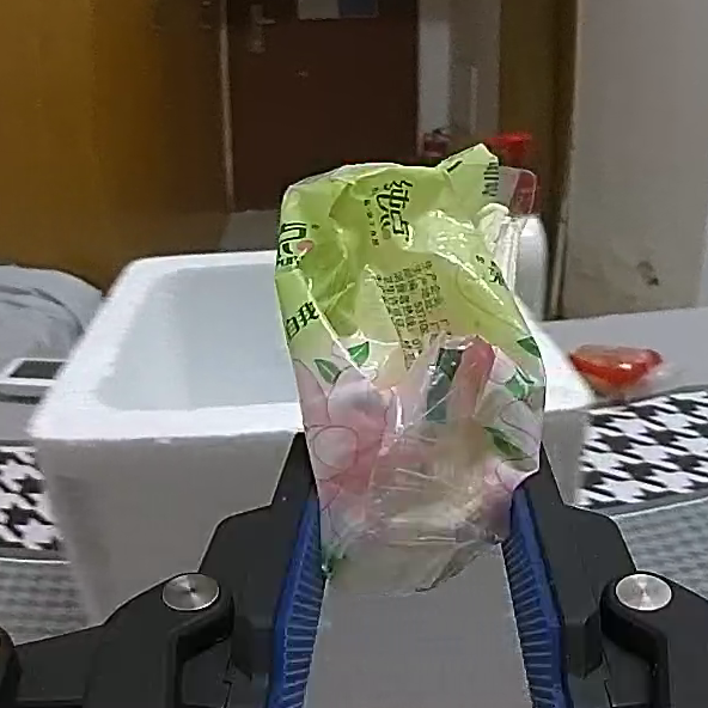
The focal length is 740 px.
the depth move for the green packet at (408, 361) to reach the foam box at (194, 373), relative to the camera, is farther
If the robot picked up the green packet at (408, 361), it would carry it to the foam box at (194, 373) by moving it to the left in the frame.
